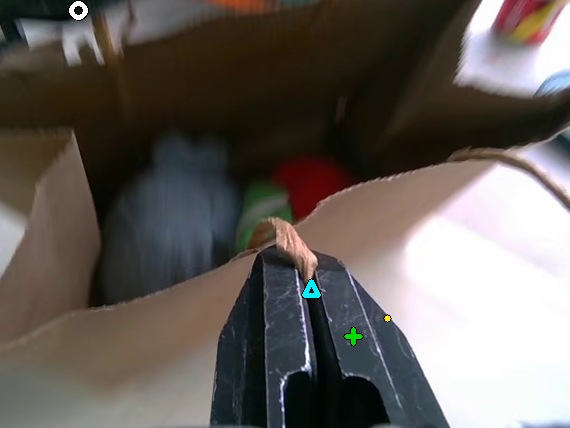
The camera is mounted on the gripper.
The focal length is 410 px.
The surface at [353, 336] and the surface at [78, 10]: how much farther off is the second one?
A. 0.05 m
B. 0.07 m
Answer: B
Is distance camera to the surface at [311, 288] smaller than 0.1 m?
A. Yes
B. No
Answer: A
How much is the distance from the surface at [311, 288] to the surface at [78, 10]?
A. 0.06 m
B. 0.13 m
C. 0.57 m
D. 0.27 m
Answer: B
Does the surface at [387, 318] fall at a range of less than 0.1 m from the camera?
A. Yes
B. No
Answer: A
